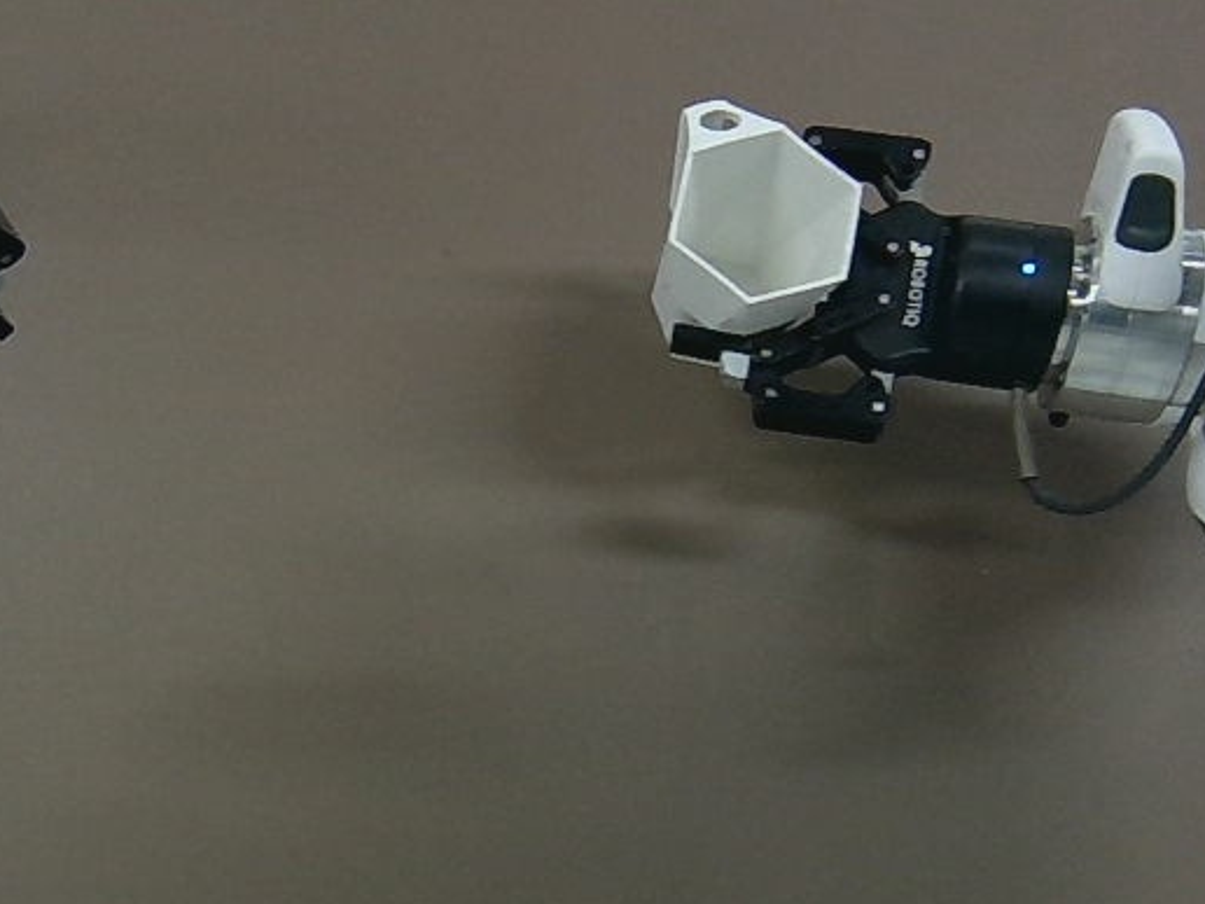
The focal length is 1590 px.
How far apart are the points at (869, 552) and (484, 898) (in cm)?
27.8
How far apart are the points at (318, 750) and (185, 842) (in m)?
0.086
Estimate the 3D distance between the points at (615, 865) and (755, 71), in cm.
44.5
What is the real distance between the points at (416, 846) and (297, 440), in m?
0.229
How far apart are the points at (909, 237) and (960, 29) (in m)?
0.236
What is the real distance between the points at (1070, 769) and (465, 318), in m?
0.405
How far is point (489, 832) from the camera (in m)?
0.844
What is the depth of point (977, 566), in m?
0.853
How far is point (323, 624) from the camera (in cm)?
85.2
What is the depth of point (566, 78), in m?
0.881
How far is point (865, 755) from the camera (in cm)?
84.9
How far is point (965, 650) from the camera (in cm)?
85.0
